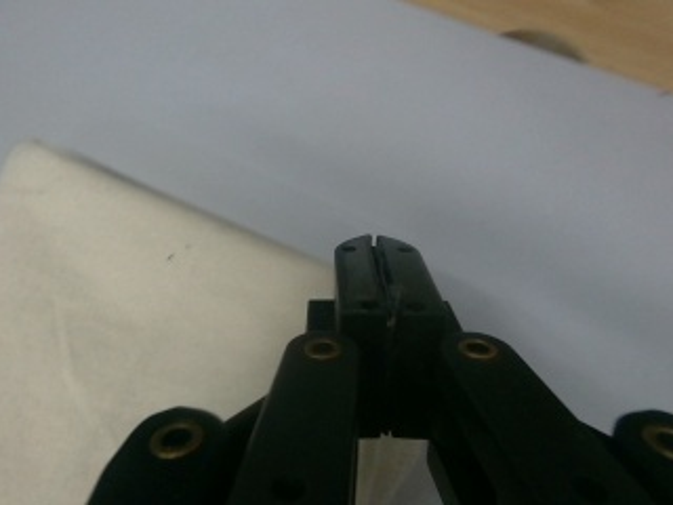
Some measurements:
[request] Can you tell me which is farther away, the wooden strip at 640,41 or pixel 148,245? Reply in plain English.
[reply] Out of the wooden strip at 640,41 and pixel 148,245, the one further from the camera is the wooden strip at 640,41.
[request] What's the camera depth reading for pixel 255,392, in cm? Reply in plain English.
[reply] The distance between the lens and pixel 255,392 is 12.4 cm.
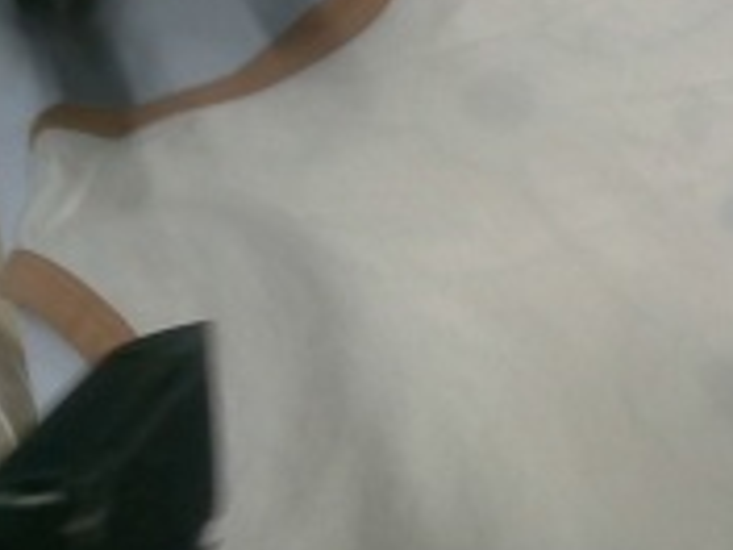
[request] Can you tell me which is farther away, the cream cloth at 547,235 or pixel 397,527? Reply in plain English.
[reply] Out of the cream cloth at 547,235 and pixel 397,527, the one further from the camera is the cream cloth at 547,235.
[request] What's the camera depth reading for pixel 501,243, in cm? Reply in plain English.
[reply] The distance between the lens and pixel 501,243 is 21.3 cm.
